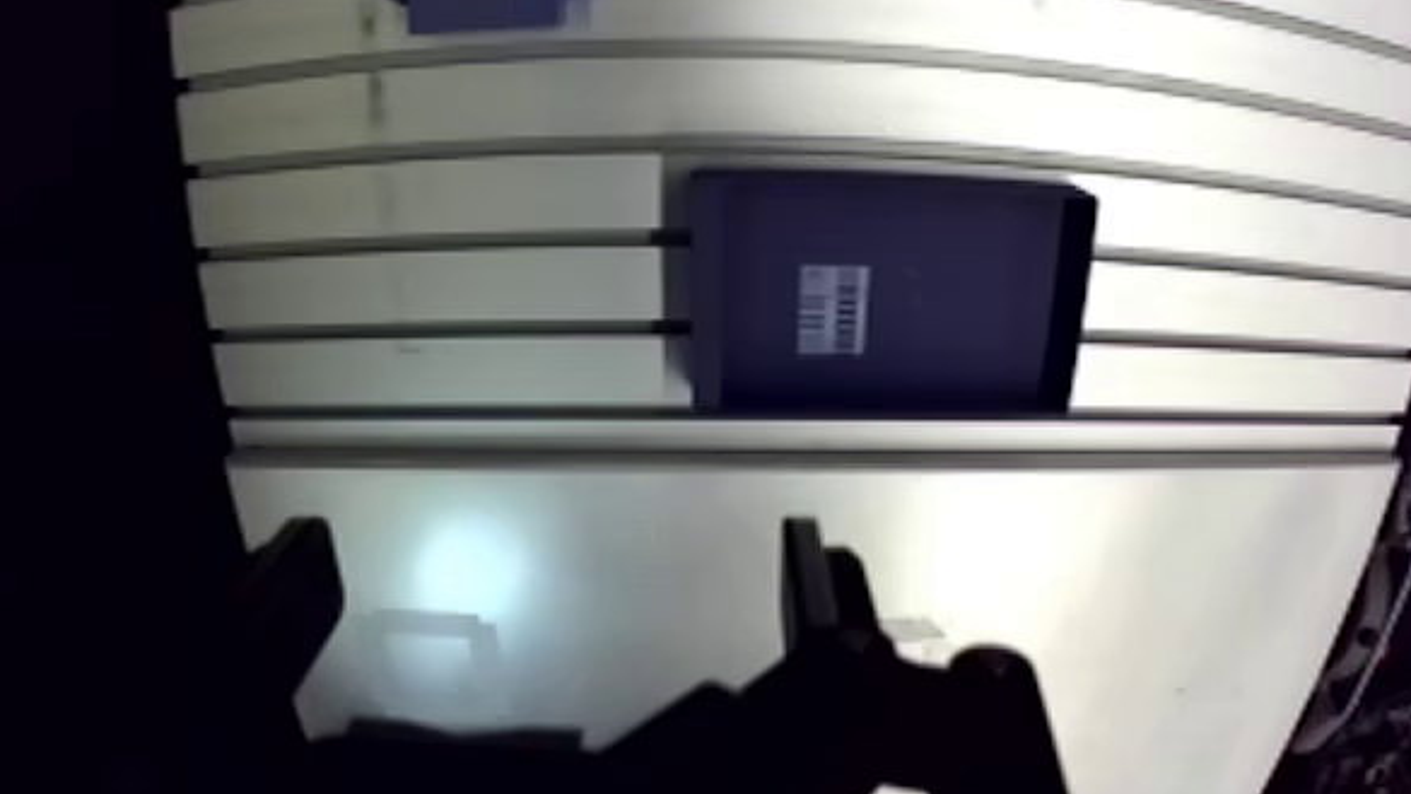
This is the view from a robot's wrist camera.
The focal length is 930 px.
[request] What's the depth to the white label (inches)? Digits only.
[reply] 19.0
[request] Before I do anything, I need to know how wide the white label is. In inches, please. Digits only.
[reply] 1.4
